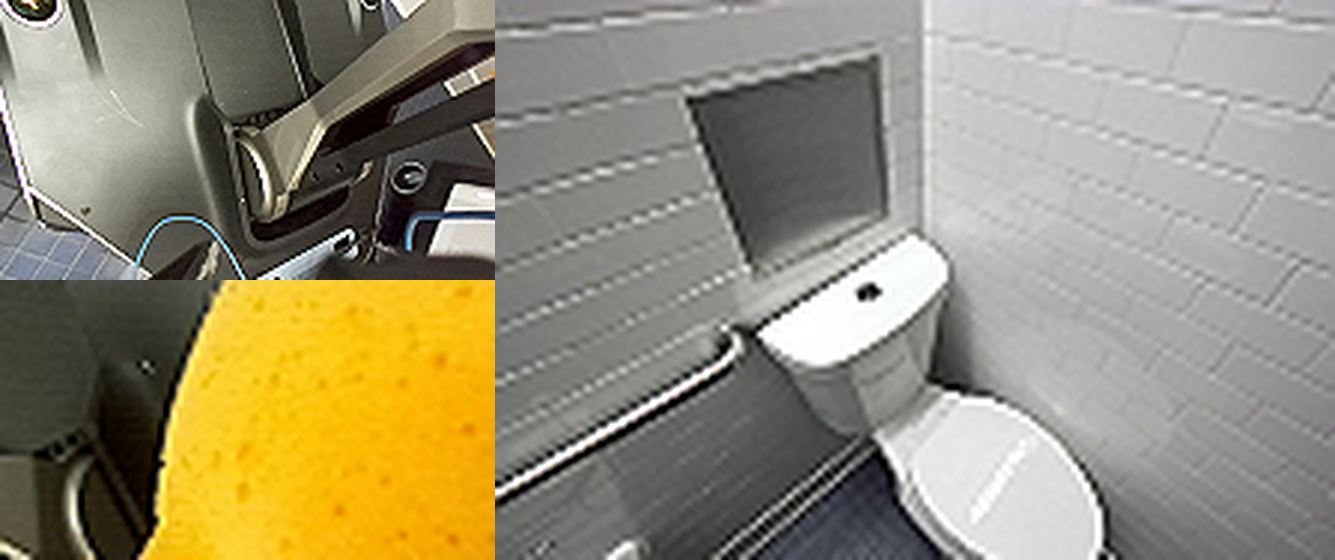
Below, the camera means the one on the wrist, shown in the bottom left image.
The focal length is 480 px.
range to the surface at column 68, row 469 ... 34 centimetres
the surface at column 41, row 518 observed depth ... 31 centimetres
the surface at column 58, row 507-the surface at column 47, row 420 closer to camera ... The surface at column 58, row 507
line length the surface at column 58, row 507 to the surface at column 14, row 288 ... 24 centimetres
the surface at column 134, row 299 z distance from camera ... 37 centimetres
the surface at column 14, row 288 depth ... 45 centimetres
